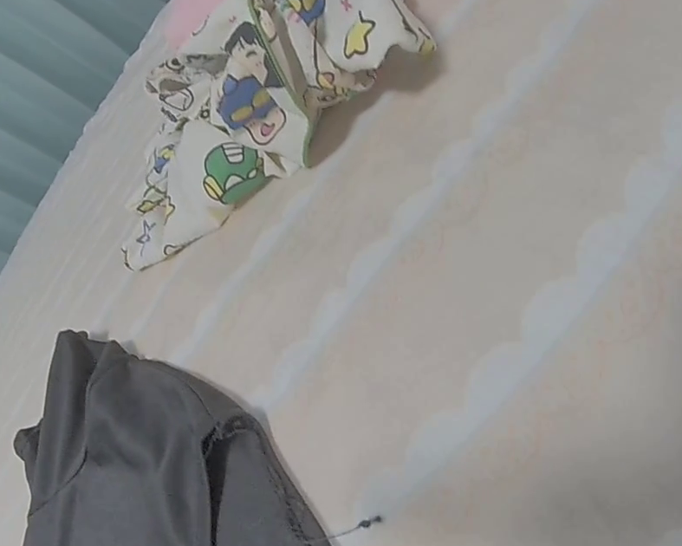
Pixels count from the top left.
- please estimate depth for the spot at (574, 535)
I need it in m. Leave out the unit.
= 0.110
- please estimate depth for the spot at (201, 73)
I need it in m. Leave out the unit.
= 0.358
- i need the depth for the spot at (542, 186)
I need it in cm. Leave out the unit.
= 17.2
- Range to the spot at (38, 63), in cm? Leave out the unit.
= 115.0
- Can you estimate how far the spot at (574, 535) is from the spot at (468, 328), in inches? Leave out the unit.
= 3.0
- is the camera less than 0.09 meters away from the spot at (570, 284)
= No
